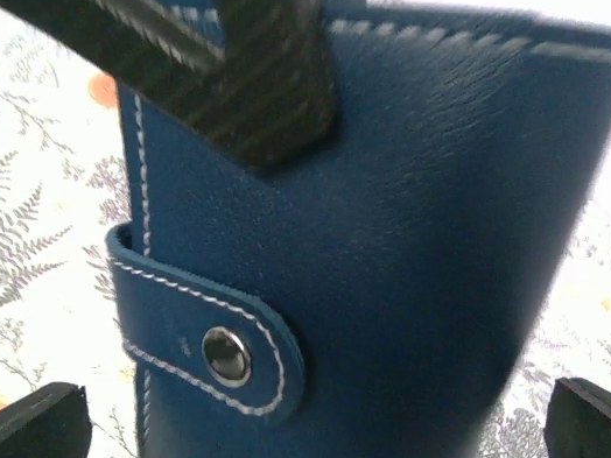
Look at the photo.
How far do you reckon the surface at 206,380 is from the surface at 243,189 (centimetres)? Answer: Roughly 3.5 centimetres.
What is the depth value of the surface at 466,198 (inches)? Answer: Looks like 2.5 inches.
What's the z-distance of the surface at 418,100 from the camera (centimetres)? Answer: 6.2 centimetres, roughly.
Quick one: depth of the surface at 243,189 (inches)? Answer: Roughly 2.9 inches from the viewpoint.
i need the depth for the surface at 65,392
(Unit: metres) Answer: About 0.095 metres from the camera.
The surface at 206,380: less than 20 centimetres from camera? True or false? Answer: true
